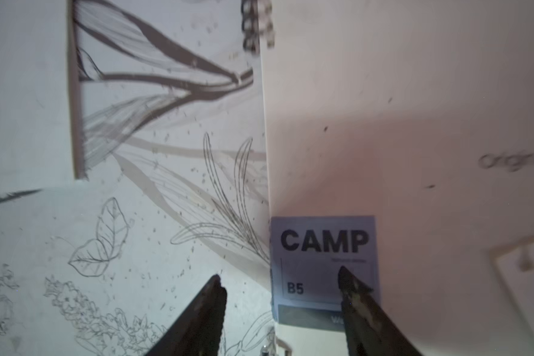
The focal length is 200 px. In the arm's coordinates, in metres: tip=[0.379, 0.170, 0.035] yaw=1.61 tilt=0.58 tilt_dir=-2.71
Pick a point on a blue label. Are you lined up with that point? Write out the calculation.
Blue label: pixel (323, 263)
Spot straight below the gripper: (291, 270)
Gap right in the image ≈ 0.017 m
Gap up in the image ≈ 0.005 m
Image right, in the arm's axes = (cos(yaw), sin(yaw)) = (cos(1.61), sin(1.61)) = (-0.039, 0.999)
Image up, in the arm's axes = (-sin(yaw), cos(yaw)) = (-0.999, -0.039)
Move = gap right * image right + gap up * image up = 0.017 * (-0.039, 0.999) + 0.005 * (-0.999, -0.039) = (-0.006, 0.017) m
New position = tip + move = (0.379, 0.170) + (-0.006, 0.017) = (0.373, 0.187) m
Length of the move = sqrt((-0.006)^2 + 0.017^2) = 0.018 m
Lined up (within 0.02 m)? 0.018 < 0.02, so yes
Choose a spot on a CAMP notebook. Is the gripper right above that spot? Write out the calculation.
CAMP notebook: pixel (404, 118)
Spot straight below the gripper: (291, 270)
Gap right in the image ≈ 0.059 m
Gap up in the image ≈ 0.078 m
Image right, in the arm's axes = (cos(yaw), sin(yaw)) = (cos(1.61), sin(1.61)) = (-0.039, 0.999)
Image up, in the arm's axes = (-sin(yaw), cos(yaw)) = (-0.999, -0.039)
Move = gap right * image right + gap up * image up = 0.059 * (-0.039, 0.999) + 0.078 * (-0.999, -0.039) = (-0.080, 0.056) m
New position = tip + move = (0.379, 0.170) + (-0.080, 0.056) = (0.299, 0.226) m
Length of the move = sqrt((-0.080)^2 + 0.056^2) = 0.098 m
Lined up (within 0.02 m)? 0.098 >= 0.02, so no
